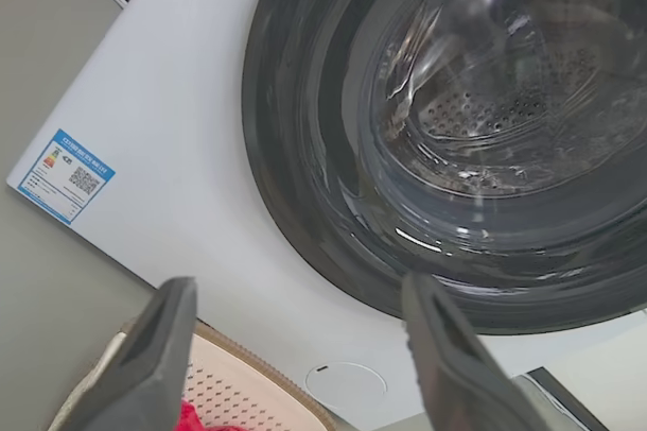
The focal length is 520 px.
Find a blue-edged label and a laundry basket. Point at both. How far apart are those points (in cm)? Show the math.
Blue-edged label: at (70, 175), depth ≈ 54.2 cm
Laundry basket: at (240, 393), depth ≈ 55.4 cm
Offset across the image ≈ 29.4 cm
Depth offset = 55.4 − 54.2 = 1.2 cm
Total distance = √(offset across the image² + depth offset²) = √(29.4² + 1.2²) = 29.4 cm
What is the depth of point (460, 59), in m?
0.458
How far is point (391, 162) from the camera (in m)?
0.507
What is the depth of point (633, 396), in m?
1.281
